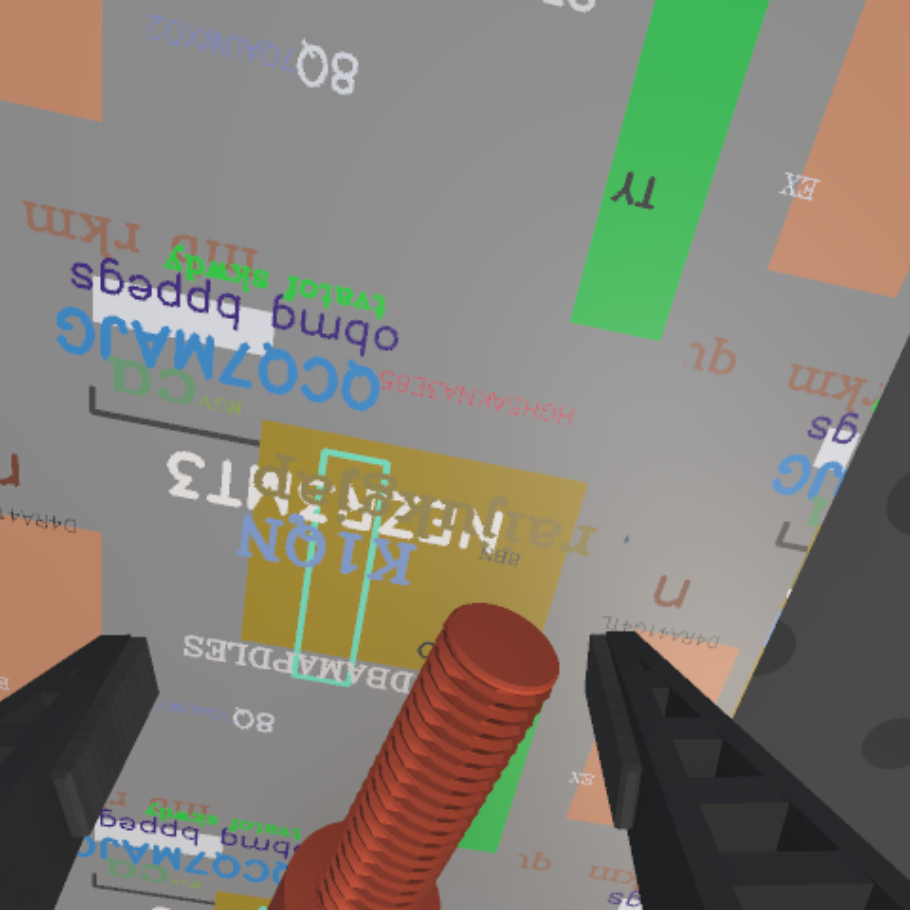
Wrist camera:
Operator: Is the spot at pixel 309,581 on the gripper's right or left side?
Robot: left
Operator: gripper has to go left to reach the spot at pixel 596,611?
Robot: Nope
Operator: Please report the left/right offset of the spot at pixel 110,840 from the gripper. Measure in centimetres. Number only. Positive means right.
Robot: -4.9
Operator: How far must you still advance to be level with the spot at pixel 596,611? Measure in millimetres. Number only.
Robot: 15
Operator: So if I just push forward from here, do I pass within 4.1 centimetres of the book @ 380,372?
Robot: Yep
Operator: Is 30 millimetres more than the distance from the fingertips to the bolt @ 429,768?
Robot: Yep
